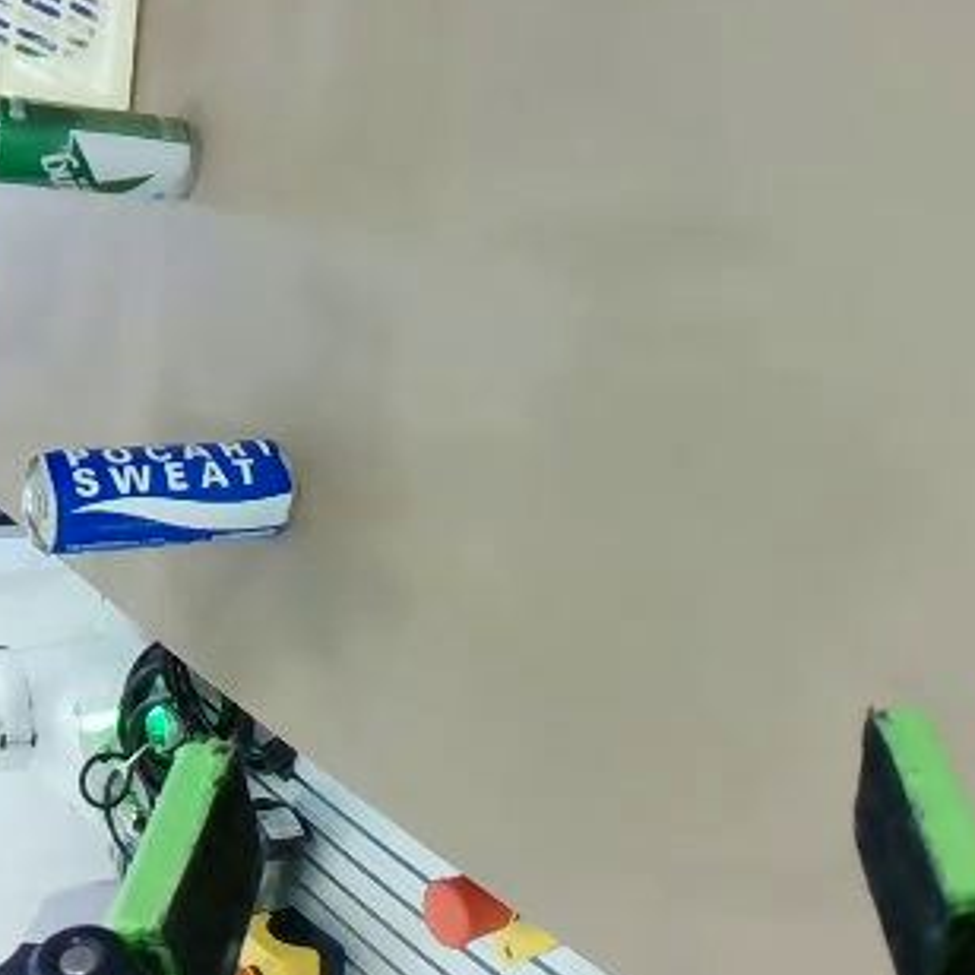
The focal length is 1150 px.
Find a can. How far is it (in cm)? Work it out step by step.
Pixel: (197, 492)
Edge pixels: (22, 504), (291, 489)
Size in the image = sqrt((291 - 22)^2 + (504 - 489)^2) = 269 px
Actual size ≈ 12.6 cm
Depth = focal length * actual size / size in the image = 1150 * 12.6 / 269 = 53.9 cm
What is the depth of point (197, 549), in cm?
65.5
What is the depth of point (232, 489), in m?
0.527
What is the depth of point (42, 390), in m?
0.933
